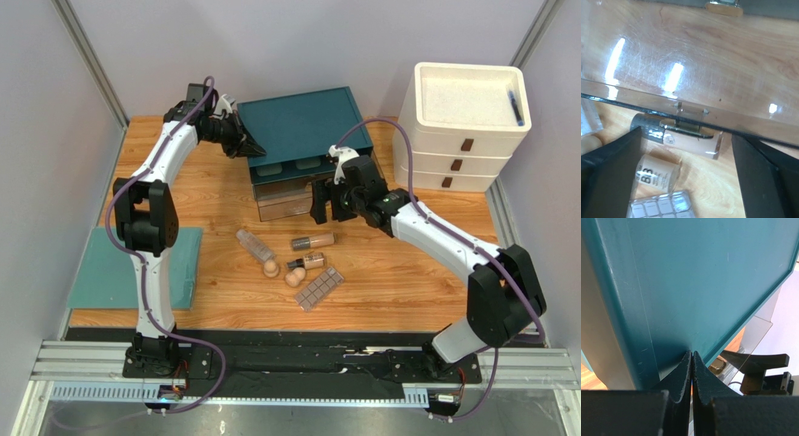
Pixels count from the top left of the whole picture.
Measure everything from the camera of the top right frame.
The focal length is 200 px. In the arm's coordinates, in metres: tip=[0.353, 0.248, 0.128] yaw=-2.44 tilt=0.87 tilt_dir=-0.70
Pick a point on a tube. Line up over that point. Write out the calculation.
Tube: at (687, 139)
Where the gripper would land: (705, 119)
Error right in the picture ≈ -0.017 m
Error up in the picture ≈ -0.022 m
Picture right, in the arm's axes = (cos(yaw), sin(yaw)) = (cos(-2.44), sin(-2.44)) = (-0.764, -0.645)
Picture up, in the arm's axes = (-sin(yaw), cos(yaw)) = (0.645, -0.764)
Move = error right × picture right + error up × picture up = -0.017 × (-0.764, -0.645) + (-0.022) × (0.645, -0.764) = (-0.001, 0.028) m
Target = tip + move = (0.353, 0.248) + (-0.001, 0.028) = (0.352, 0.276) m
Length of the move = √((-0.001)² + 0.028²) = 0.028 m
Lined up before moving (within 0.02 m)? 0.028 ≥ 0.02, so no
